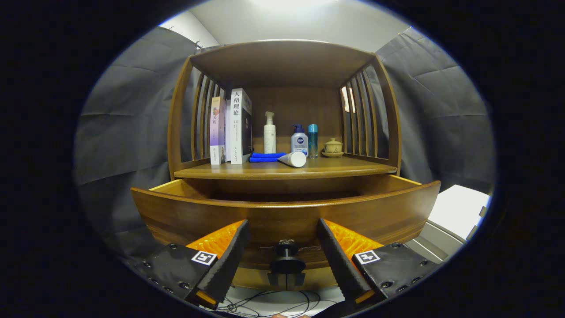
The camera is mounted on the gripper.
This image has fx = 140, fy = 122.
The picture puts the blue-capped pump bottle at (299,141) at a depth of 49 centimeters.
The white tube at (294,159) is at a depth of 32 centimeters.
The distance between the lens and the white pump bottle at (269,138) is 49 centimeters.
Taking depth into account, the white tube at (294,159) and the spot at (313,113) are 37 centimeters apart.
